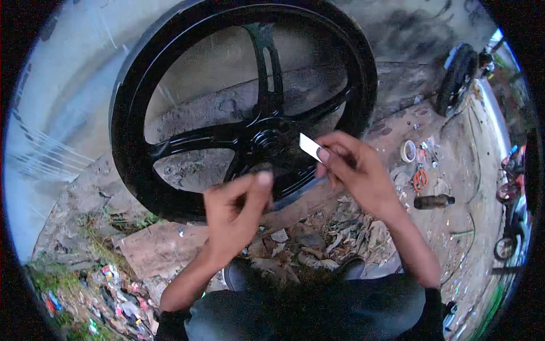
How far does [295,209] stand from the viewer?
0.557 metres

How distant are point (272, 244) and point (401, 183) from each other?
60.4cm

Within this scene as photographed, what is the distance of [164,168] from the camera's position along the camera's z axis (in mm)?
392

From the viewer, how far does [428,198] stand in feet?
2.014

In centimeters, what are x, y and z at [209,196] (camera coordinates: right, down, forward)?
(-7.6, 3.0, 19.7)

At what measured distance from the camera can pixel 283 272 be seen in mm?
529

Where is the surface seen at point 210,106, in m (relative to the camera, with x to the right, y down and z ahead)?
(-0.127, -0.132, 0.320)

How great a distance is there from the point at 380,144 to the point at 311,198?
361 mm

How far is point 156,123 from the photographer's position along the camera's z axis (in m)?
0.295

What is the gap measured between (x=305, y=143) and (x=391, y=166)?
1.984 feet

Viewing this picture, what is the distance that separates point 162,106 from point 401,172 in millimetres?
871

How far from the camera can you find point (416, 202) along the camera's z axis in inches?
24.12

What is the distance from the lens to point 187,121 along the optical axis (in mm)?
311

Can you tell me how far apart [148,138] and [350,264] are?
2.454 feet

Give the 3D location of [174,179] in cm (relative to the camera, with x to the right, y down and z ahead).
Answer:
(-27.6, 2.3, 43.7)

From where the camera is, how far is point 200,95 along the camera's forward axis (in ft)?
1.011

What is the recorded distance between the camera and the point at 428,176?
2.089ft

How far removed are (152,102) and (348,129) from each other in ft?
1.378
